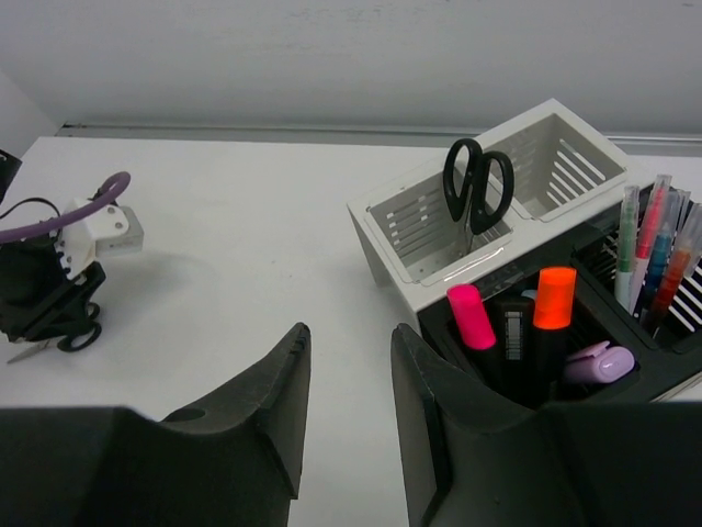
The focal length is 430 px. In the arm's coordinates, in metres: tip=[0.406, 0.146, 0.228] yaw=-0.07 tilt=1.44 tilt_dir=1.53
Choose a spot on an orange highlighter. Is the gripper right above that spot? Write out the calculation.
Orange highlighter: at (556, 280)
Spot straight below the gripper: (420, 460)
Error right in the image ≈ 0.096 m
Error up in the image ≈ 0.060 m
Image right, in the arm's axes = (cos(yaw), sin(yaw)) = (cos(-0.07), sin(-0.07)) = (0.998, -0.070)
Image up, in the arm's axes = (-sin(yaw), cos(yaw)) = (0.070, 0.998)
Move = error right × image right + error up × image up = 0.096 × (0.998, -0.070) + 0.060 × (0.070, 0.998) = (0.100, 0.053) m
Goal = tip + move = (0.406, 0.146) + (0.100, 0.053) = (0.506, 0.199) m
Distance to move = √(0.100² + 0.053²) = 0.113 m
Lined up (within 0.02 m)? 0.113 ≥ 0.02, so no
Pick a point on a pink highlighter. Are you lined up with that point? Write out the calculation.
Pink highlighter: at (474, 324)
Spot straight below the gripper: (420, 460)
Error right in the image ≈ 0.049 m
Error up in the image ≈ 0.043 m
Image right, in the arm's axes = (cos(yaw), sin(yaw)) = (cos(-0.07), sin(-0.07)) = (0.998, -0.070)
Image up, in the arm's axes = (-sin(yaw), cos(yaw)) = (0.070, 0.998)
Move = error right × image right + error up × image up = 0.049 × (0.998, -0.070) + 0.043 × (0.070, 0.998) = (0.052, 0.039) m
Goal = tip + move = (0.406, 0.146) + (0.052, 0.039) = (0.458, 0.185) m
Distance to move = √(0.052² + 0.039²) = 0.065 m
Lined up (within 0.02 m)? 0.065 ≥ 0.02, so no
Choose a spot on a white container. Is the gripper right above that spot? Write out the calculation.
White container: at (572, 172)
Spot straight below the gripper: (420, 460)
Error right in the image ≈ 0.150 m
Error up in the image ≈ 0.190 m
Image right, in the arm's axes = (cos(yaw), sin(yaw)) = (cos(-0.07), sin(-0.07)) = (0.998, -0.070)
Image up, in the arm's axes = (-sin(yaw), cos(yaw)) = (0.070, 0.998)
Move = error right × image right + error up × image up = 0.150 × (0.998, -0.070) + 0.190 × (0.070, 0.998) = (0.163, 0.179) m
Goal = tip + move = (0.406, 0.146) + (0.163, 0.179) = (0.569, 0.325) m
Distance to move = √(0.163² + 0.179²) = 0.242 m
Lined up (within 0.02 m)? 0.242 ≥ 0.02, so no
